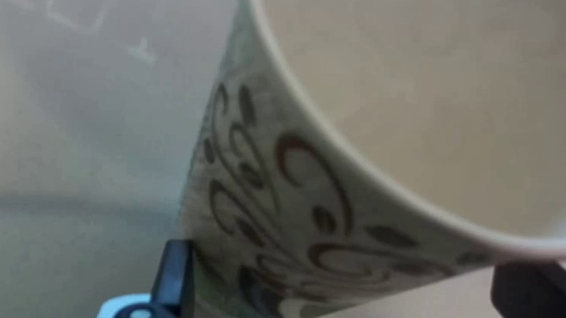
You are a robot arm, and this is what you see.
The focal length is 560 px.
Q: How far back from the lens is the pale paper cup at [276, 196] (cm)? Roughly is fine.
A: about 10 centimetres
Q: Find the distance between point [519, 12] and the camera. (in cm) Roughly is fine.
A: about 13 centimetres
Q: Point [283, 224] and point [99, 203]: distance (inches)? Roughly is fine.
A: about 4 inches
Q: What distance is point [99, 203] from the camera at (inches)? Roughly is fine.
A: about 7 inches
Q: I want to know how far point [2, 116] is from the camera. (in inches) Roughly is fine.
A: about 7 inches
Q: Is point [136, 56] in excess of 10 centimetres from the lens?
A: yes
